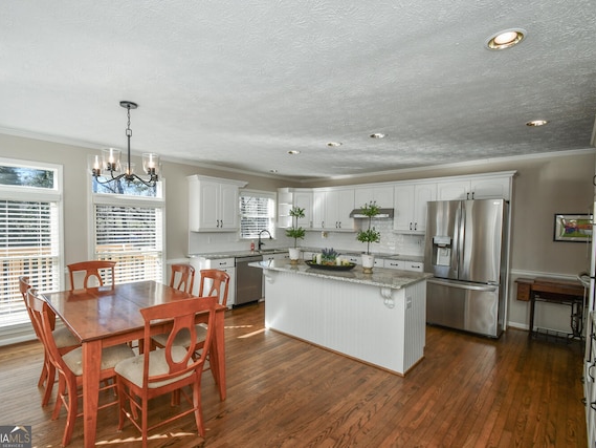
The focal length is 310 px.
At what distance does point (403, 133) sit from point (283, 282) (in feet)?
7.82

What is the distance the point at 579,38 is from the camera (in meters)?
1.65

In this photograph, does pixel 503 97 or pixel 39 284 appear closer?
pixel 503 97

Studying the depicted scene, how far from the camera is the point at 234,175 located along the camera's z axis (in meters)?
6.17

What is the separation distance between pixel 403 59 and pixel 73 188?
168 inches

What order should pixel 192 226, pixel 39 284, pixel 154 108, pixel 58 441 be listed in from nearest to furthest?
pixel 58 441
pixel 154 108
pixel 39 284
pixel 192 226

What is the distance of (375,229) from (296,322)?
284cm

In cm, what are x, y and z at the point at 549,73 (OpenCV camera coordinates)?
(166, -99, 206)

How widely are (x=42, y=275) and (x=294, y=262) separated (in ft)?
10.4

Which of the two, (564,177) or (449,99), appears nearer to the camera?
(449,99)

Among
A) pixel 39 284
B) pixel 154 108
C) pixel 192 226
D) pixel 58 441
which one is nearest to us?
pixel 58 441

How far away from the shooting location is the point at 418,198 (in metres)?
5.30

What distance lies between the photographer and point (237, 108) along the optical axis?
2.78 meters

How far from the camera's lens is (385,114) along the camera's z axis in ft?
9.50

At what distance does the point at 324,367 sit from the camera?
3319 millimetres

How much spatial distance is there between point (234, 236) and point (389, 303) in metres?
3.74

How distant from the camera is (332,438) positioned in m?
2.24

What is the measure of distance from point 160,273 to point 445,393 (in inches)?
167

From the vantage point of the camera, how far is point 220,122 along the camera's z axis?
10.4ft

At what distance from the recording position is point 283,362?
343 cm

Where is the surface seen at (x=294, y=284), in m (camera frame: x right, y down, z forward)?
(-0.04, 0.79, 4.07)

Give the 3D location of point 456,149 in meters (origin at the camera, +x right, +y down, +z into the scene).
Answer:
(2.13, -1.00, 4.19)

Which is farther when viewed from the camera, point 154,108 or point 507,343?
point 507,343
